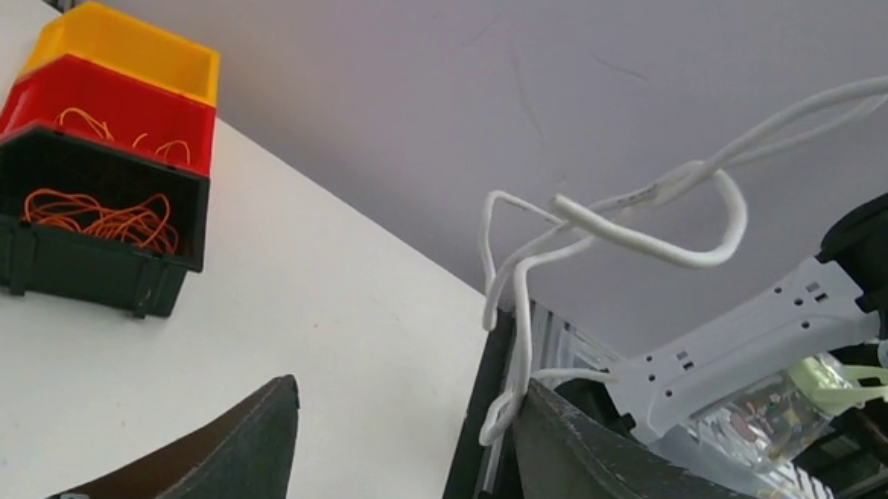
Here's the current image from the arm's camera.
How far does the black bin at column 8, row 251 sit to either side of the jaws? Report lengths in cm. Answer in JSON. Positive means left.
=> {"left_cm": 29.0}
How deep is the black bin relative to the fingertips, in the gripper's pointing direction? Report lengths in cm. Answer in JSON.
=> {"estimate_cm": 22.8}
